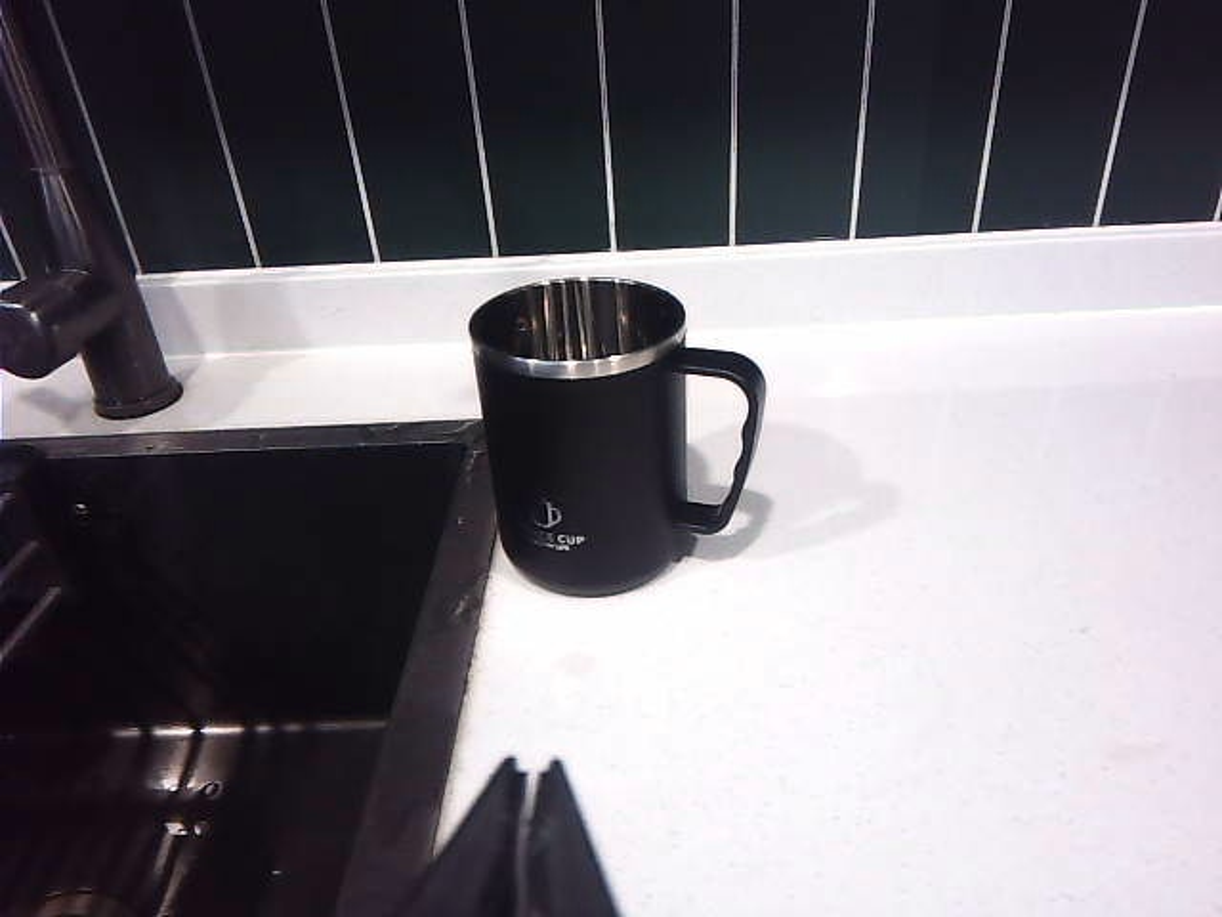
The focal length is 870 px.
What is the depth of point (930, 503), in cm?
40.5
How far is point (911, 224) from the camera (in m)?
0.558
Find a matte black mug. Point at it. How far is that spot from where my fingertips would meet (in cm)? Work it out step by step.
Where the fingertips would meet: at (540, 794), depth ≈ 9.6 cm
Matte black mug: at (617, 438), depth ≈ 31.8 cm
Forward = object depth − fingertip depth = 31.8 − 9.6 = 22.2 cm
Right of the fingertips ≈ 0.7 cm
Down from the fingertips ≈ -4.4 cm
Straight-line distance = √(forward² + right² + down²) = √(22.2² + 0.7² + (-4.4)²) = 22.6 cm
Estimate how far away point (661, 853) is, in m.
0.262
